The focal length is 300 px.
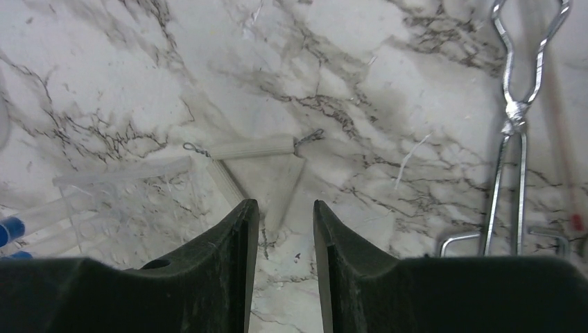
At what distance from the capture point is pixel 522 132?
174 mm

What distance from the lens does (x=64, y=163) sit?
0.221 metres

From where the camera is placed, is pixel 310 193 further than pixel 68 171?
No

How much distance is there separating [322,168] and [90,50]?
173 mm

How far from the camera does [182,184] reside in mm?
212

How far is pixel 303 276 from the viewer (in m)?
0.217

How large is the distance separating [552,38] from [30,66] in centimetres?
32.6

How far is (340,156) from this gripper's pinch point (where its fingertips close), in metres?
0.061

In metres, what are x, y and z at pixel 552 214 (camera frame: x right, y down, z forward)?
(0.159, 0.029, 0.184)

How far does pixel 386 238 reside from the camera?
0.663 ft

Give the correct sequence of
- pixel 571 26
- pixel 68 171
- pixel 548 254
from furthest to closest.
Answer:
pixel 68 171
pixel 548 254
pixel 571 26

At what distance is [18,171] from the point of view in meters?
0.228

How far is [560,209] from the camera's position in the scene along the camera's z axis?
0.182m

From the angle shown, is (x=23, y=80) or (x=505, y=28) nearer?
(x=505, y=28)

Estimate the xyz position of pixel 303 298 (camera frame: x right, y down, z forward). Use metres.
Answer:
(0.006, 0.096, 0.222)

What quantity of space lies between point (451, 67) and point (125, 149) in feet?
0.717

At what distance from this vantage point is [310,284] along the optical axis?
0.218 metres

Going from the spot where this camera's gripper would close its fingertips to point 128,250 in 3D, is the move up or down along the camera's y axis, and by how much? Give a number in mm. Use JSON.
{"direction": "down", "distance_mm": 45}

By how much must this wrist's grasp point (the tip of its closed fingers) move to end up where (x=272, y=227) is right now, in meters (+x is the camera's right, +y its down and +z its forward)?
(-0.011, 0.022, 0.062)

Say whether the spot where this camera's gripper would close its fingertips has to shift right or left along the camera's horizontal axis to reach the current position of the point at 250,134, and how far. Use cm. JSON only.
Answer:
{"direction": "left", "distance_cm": 2.4}

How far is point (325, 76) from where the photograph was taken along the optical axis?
18.2 centimetres

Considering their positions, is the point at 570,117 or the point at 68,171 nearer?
the point at 570,117

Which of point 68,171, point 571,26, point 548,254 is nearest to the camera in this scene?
point 571,26

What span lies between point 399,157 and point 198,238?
0.136 metres

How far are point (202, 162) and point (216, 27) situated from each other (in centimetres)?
8.7

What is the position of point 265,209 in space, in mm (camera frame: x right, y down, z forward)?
(-21, 28, 208)

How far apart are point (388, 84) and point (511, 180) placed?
0.313 ft
